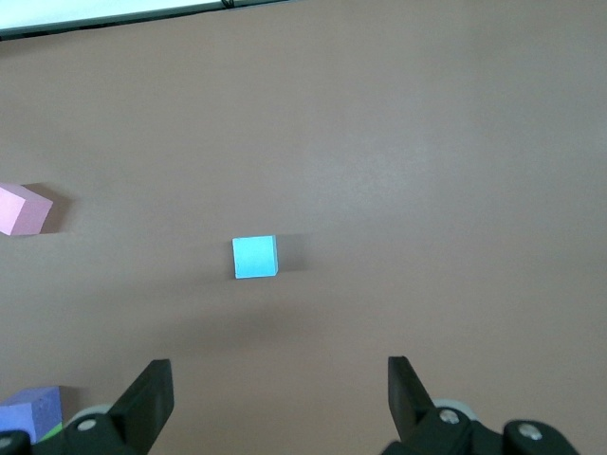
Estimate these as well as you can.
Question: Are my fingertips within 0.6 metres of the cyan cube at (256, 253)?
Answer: Yes.

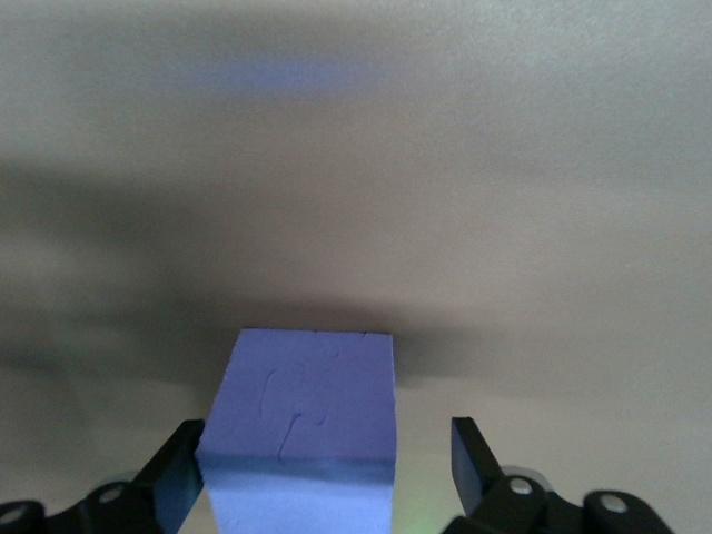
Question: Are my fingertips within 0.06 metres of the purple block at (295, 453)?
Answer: Yes.

